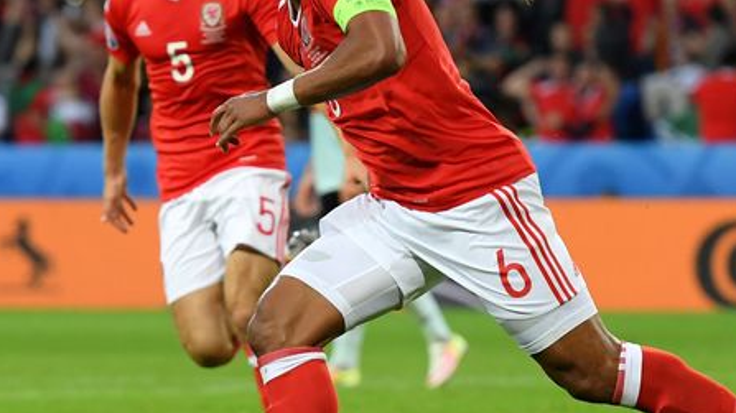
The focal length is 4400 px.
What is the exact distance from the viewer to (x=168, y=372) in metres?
29.0

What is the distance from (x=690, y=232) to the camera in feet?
126

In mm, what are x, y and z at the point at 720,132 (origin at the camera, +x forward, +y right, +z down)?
(40457, 3239, -681)

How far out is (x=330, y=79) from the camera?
12442 mm

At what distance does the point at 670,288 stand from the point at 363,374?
32.5ft

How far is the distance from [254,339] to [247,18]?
5170 millimetres

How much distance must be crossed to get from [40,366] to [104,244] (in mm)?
10646

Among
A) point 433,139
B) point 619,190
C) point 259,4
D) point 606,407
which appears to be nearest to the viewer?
point 433,139

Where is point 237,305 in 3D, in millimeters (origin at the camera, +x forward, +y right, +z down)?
(17923, -530, 403)

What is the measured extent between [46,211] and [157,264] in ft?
3.73

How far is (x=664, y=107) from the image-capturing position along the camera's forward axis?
4086 centimetres

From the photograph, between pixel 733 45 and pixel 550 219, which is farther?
pixel 733 45

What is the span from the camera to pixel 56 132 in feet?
143

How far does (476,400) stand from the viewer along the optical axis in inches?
983

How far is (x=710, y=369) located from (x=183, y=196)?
9.73m

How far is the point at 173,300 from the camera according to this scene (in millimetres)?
18686

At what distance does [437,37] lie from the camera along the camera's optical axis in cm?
1362

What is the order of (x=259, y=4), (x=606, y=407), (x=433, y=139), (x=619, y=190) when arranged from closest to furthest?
1. (x=433, y=139)
2. (x=259, y=4)
3. (x=606, y=407)
4. (x=619, y=190)

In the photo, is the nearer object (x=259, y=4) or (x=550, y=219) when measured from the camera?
(x=550, y=219)

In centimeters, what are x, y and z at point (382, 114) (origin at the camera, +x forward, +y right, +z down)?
(1351, 5, -28)

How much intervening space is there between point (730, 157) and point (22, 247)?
22.7 feet

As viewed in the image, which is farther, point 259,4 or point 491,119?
point 259,4

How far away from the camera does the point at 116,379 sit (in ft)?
91.9
